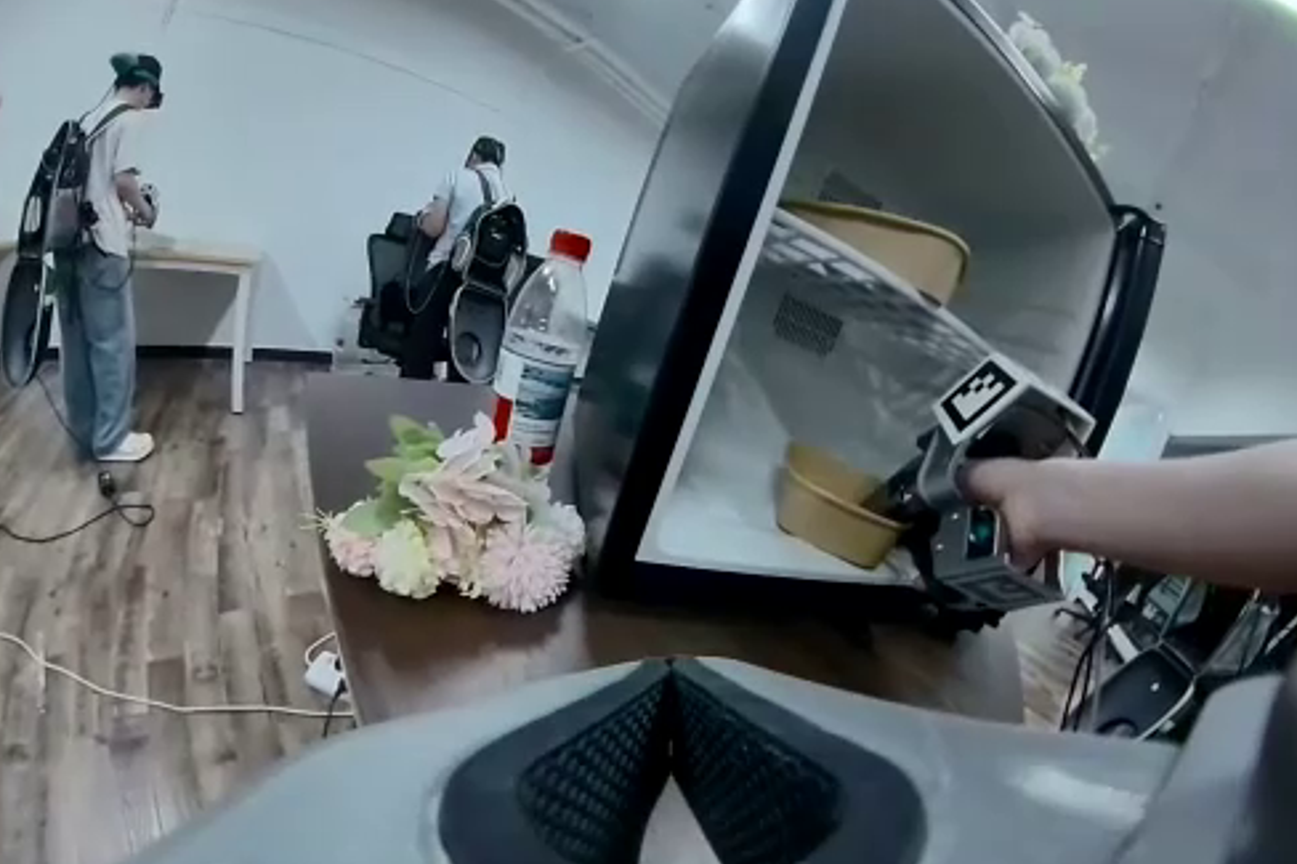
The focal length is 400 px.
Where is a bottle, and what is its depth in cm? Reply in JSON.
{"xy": [543, 341], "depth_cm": 29.5}
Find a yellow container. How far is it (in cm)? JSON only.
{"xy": [822, 493], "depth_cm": 30.3}
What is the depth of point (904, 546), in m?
0.299
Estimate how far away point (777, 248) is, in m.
0.271
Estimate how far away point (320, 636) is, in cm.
78.0
